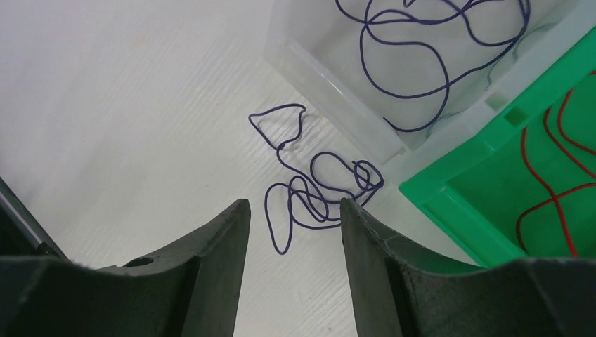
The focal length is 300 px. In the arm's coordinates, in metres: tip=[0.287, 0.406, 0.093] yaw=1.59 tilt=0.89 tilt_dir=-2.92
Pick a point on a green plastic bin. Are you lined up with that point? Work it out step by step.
Green plastic bin: at (476, 189)
Where the gripper would land if it went straight down: (319, 190)
Gap right in the picture ≈ 0.105 m
Gap up in the picture ≈ 0.004 m
Picture right, in the arm's axes = (cos(yaw), sin(yaw)) = (cos(1.59), sin(1.59)) = (-0.019, 1.000)
Picture up, in the arm's axes = (-sin(yaw), cos(yaw)) = (-1.000, -0.019)
Move = gap right × picture right + gap up × picture up = 0.105 × (-0.019, 1.000) + 0.004 × (-1.000, -0.019) = (-0.006, 0.105) m
Target = tip + move = (0.287, 0.406) + (-0.006, 0.105) = (0.281, 0.511) m
Length of the move = √((-0.006)² + 0.105²) = 0.105 m
Lined up (within 0.02 m)? 0.105 ≥ 0.02, so no
